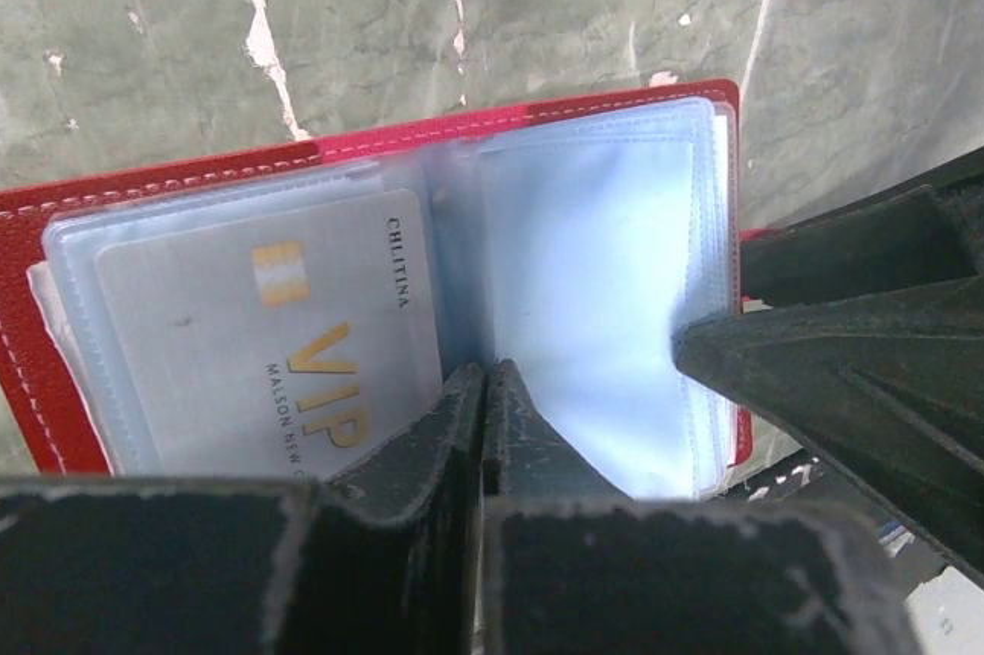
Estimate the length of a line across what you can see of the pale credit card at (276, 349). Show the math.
Actual span ≈ 5.4 cm
Edge pixels: (133, 378), (434, 318)
Apparent span = √((434 - 133)² + (378 - 318)²) = 307 px
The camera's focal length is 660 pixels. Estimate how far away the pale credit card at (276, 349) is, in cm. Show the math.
Depth = focal length · actual span / apparent span = 660 · 5.4 / 307 = 11.6 cm
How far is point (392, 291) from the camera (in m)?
0.13
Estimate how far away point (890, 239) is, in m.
0.15
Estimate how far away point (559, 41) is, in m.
0.14
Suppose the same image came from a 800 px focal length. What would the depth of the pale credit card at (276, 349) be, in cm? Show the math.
Depth = focal length · actual span / apparent span = 800 · 5.4 / 307 = 14.1 cm
